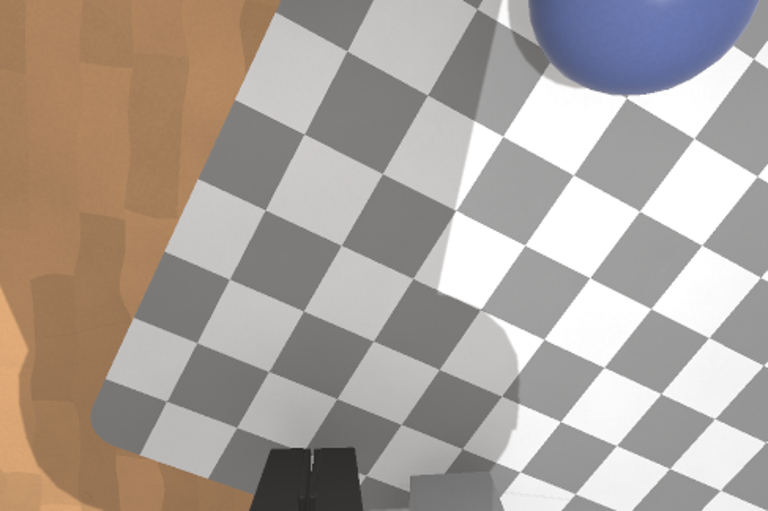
lateral/vertical alignment correction for the ball at <642, 10>
Answer in a sentence.
The alignment correction needed for the ball at <642, 10> in the gripper's own frame is 5.8 centimeters right and 10.9 centimeters up.
From the TCP, which is closer: the spot at pixel <678, 388> or the spot at pixel <119, 459>? Answer in a sentence.
Of the spot at pixel <678, 388> and the spot at pixel <119, 459>, the one closer to the gripper's fingertips is the spot at pixel <119, 459>.
You're trying to reach the spot at pixel <513, 450>. Move left or right? Answer in a sentence.
Relative to the end effector, the spot at pixel <513, 450> falls on the right.
How far past the fingertips, in the pointing direction, is the spot at pixel <513, 450>? Answer in a sentence.
For the fingertips to be even with the spot at pixel <513, 450>, the arm must advance 1.5 centimeters.
